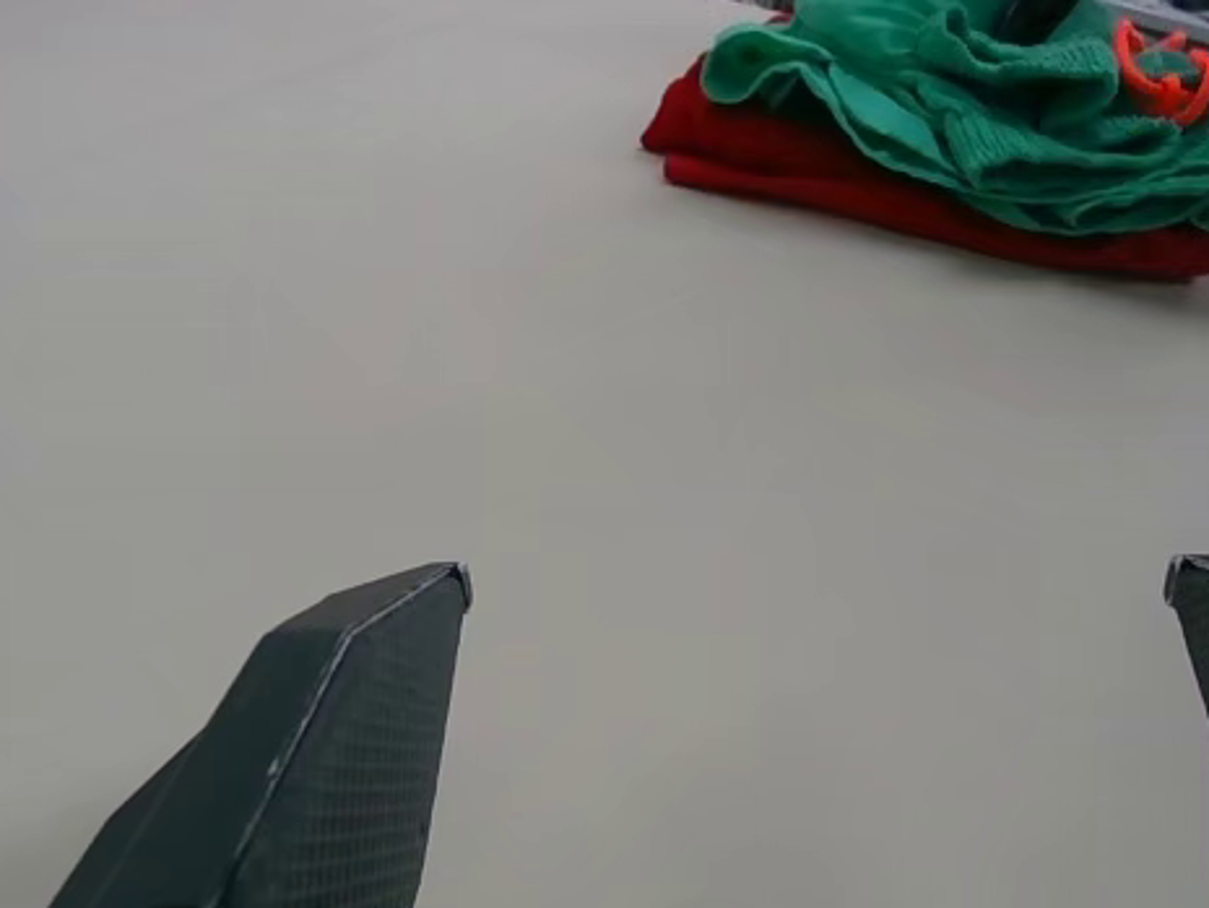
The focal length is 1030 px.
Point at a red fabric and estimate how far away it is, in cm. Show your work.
Pixel: (744, 152)
Endpoints: (657, 112), (1152, 277)
Span in pixels = √((1152 − 657)² + (277 − 112)²) = 522 px
True span ≈ 20.6 cm
Depth = focal length × true span ÷ span in pixels = 1030 × 20.6 ÷ 522 = 40.6 cm
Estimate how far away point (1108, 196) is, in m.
0.360
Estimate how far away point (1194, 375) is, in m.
0.338
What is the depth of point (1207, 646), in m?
0.095
